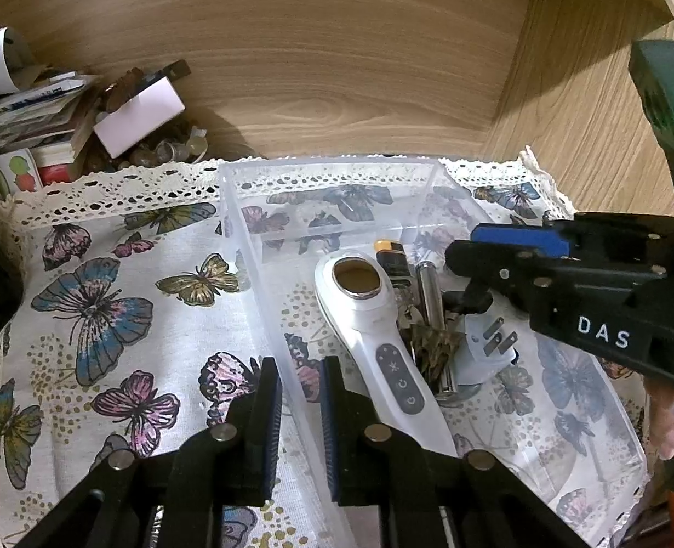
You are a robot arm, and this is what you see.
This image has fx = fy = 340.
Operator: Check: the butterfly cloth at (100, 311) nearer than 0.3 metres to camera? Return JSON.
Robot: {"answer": true}
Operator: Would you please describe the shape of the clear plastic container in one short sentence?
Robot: It is a rectangular, open-topped box.
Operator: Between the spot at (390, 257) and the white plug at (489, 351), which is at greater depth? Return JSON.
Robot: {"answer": "spot at (390, 257)"}
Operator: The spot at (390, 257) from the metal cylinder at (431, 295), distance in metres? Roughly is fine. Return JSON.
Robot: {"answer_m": 0.05}
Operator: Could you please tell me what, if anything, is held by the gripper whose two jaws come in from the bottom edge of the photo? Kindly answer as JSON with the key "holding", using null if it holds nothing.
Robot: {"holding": null}
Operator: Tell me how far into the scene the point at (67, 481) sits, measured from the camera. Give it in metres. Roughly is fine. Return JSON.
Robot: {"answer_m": 0.10}
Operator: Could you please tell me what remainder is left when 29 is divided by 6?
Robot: A remainder of 5
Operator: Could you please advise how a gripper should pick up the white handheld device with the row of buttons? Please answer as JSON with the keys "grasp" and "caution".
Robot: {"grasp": "Close the jaws gently on both sides of the handle", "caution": "Avoid pressing the buttons or scratching the round head"}
